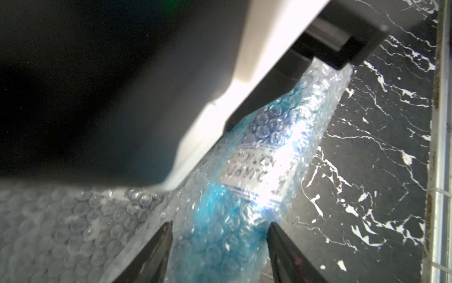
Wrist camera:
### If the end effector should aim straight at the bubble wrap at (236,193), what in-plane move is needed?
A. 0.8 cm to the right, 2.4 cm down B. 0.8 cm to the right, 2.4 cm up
B

